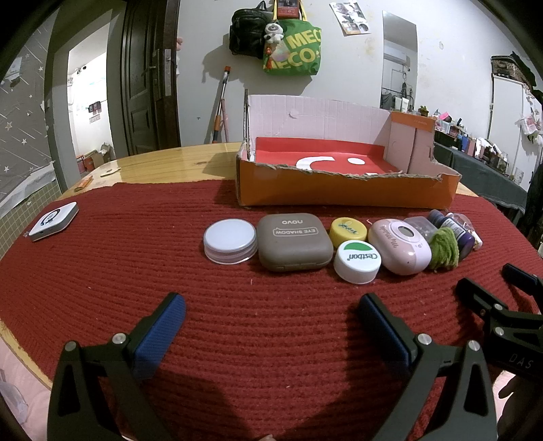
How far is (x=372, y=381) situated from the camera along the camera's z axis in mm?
73

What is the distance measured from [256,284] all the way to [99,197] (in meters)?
0.29

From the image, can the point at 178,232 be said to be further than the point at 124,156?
No

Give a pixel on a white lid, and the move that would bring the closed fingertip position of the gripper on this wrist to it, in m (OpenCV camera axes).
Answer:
(230, 240), offset (-0.028, -0.031, 0.009)

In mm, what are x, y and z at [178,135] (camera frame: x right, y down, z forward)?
(-426, -458, 804)

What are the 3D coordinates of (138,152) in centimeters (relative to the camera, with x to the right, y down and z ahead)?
(-87.8, -54.6, 108.8)

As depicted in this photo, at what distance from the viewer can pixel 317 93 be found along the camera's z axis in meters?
1.07

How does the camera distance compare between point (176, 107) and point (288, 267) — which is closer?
point (288, 267)

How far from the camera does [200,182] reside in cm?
25.0

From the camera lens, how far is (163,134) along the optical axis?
2.624 feet

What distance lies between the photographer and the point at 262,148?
347mm

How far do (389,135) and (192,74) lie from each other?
4.301 feet

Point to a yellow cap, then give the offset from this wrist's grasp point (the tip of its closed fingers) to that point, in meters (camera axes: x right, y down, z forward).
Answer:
(348, 231), offset (0.057, -0.038, 0.017)

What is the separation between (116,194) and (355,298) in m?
0.32

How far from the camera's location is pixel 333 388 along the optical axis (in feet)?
0.24

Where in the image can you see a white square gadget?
(53,221)

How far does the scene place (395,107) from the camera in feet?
3.56

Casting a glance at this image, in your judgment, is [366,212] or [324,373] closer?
[324,373]

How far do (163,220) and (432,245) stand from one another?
0.23 m

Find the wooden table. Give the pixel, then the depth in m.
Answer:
(169, 163), 0.351 m

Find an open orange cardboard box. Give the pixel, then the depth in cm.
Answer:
(343, 195), 18.3 cm

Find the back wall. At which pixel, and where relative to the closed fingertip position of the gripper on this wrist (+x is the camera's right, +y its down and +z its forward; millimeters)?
[345, 68], offset (464, -1093, 808)

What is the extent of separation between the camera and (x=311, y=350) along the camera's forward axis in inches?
3.54
